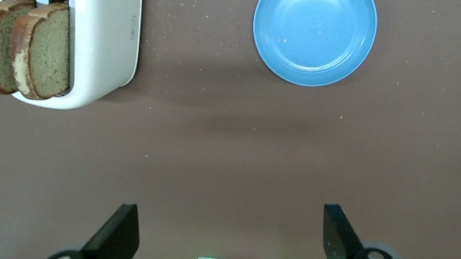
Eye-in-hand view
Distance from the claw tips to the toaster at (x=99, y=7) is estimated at 0.337 m.
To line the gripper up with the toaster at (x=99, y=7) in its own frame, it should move 0.182 m to the left and 0.147 m up.
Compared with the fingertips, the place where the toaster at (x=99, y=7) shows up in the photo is higher.
